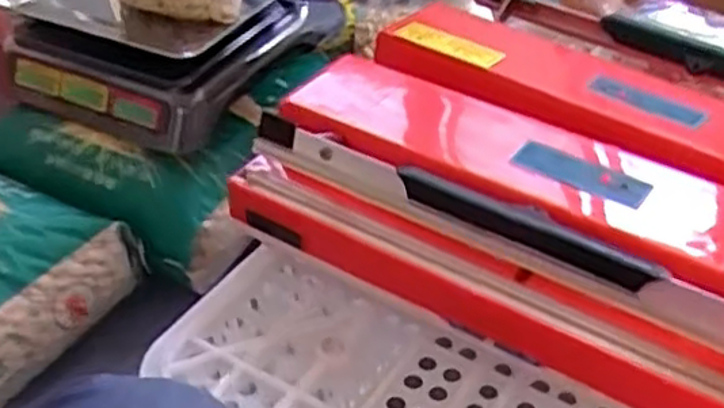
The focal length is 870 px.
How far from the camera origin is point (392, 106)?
677 millimetres

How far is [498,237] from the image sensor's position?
0.523 metres

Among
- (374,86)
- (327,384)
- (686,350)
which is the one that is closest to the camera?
(686,350)

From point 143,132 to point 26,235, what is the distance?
20.3cm

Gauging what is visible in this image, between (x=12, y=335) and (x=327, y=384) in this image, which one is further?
(x=12, y=335)

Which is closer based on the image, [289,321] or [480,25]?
[289,321]

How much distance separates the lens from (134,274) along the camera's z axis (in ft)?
3.387

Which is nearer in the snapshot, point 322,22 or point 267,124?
point 267,124

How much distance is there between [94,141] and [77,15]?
174 mm

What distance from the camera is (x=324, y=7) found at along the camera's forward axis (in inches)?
51.01

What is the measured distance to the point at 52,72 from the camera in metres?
1.130

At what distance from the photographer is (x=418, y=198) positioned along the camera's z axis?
0.548 m

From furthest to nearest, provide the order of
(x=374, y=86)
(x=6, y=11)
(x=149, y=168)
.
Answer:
(x=6, y=11) → (x=149, y=168) → (x=374, y=86)

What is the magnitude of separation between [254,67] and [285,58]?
0.050 m

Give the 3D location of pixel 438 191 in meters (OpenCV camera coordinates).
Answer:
(0.047, -0.007, 0.536)

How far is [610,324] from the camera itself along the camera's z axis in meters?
0.497

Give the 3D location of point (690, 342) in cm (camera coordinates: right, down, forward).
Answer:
(18.0, 7.6, 46.5)

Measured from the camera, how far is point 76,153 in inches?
43.72

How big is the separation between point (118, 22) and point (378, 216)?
0.700 meters

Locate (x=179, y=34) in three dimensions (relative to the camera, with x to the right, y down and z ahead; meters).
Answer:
(-0.226, -0.209, 1.103)

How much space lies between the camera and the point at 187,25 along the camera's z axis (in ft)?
3.670

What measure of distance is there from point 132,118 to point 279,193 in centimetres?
56.3

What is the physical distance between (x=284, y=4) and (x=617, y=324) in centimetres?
79.5
